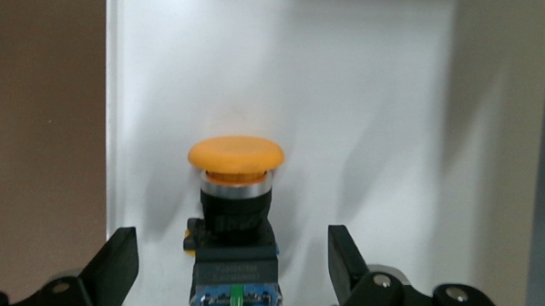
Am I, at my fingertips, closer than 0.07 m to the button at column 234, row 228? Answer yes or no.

Yes.

